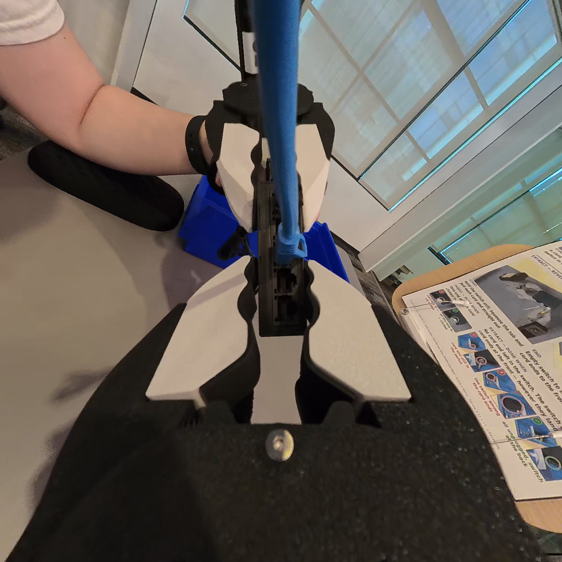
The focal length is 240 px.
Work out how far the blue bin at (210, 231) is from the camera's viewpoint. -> Approximately 339 mm
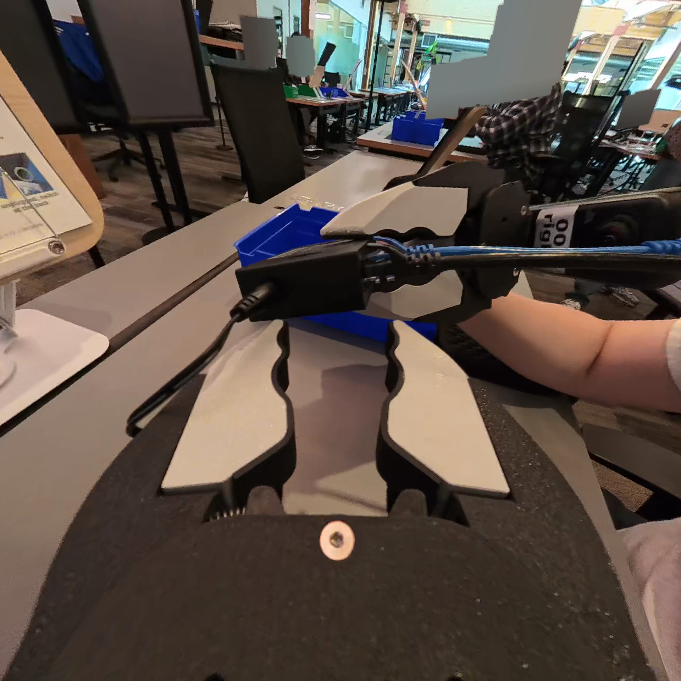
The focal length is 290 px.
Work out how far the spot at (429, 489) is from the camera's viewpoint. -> Approximately 64 mm
